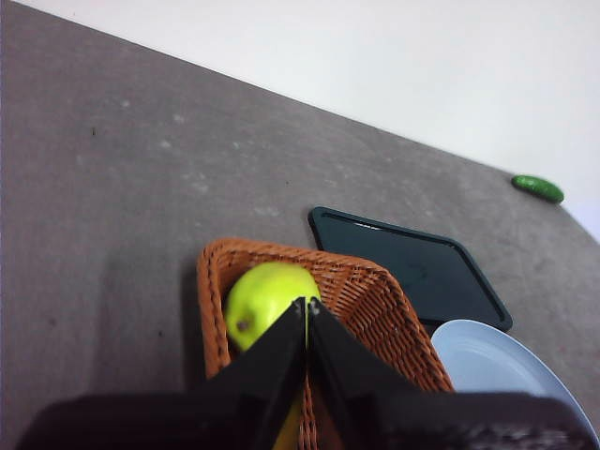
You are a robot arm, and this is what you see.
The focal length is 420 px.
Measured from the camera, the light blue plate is 48cm away.
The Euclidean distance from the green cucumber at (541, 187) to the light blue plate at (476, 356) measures 70cm.
